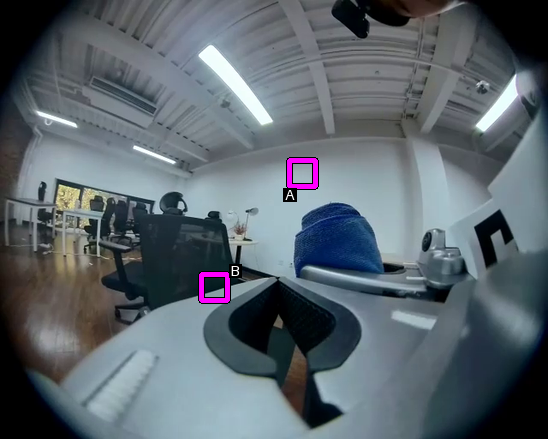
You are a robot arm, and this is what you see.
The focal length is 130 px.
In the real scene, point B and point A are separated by 2.22 metres, point to point.
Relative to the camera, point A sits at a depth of 2.29 metres.
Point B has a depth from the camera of 0.56 metres.
